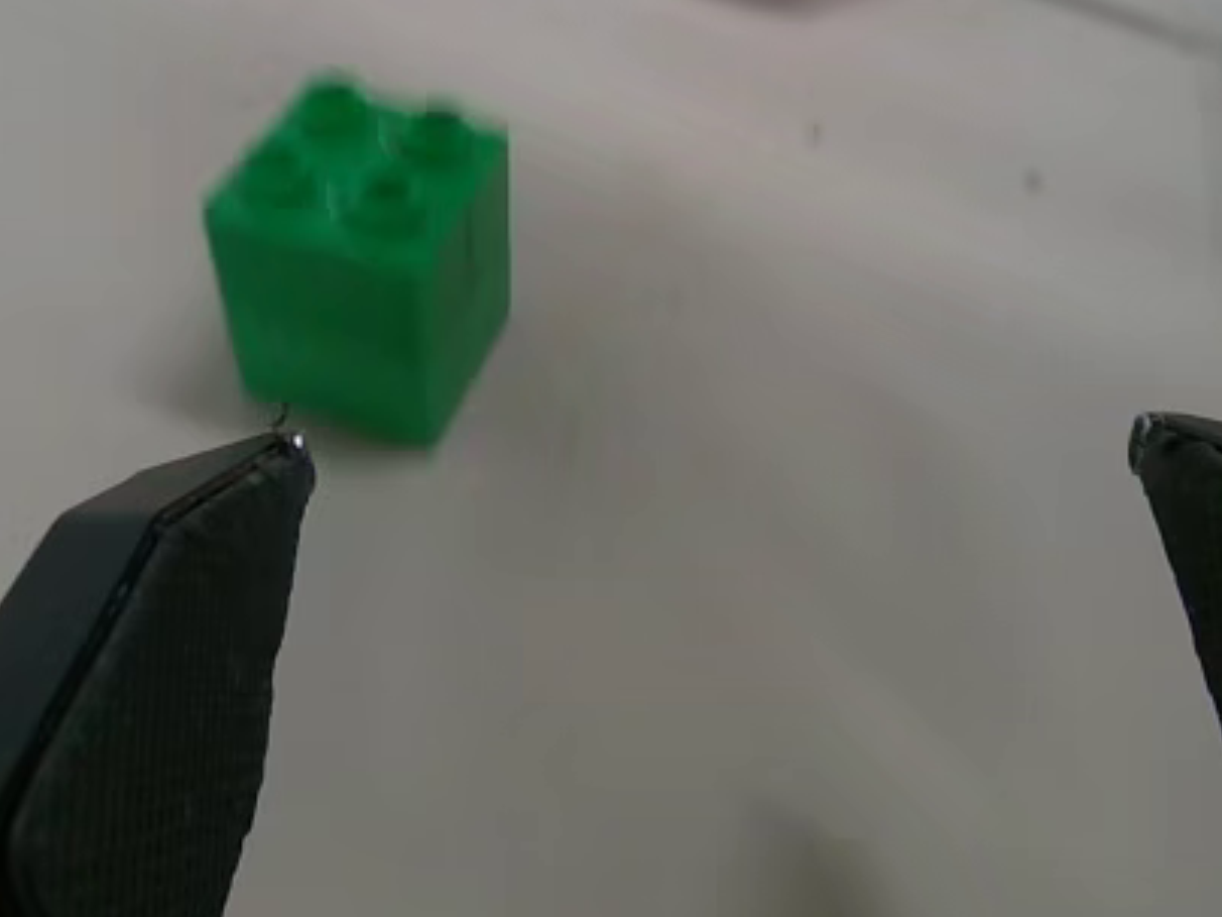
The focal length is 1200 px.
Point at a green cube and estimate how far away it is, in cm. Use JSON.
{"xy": [358, 261], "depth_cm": 15.9}
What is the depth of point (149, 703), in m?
0.068
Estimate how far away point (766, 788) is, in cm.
15.2
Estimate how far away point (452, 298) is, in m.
0.173
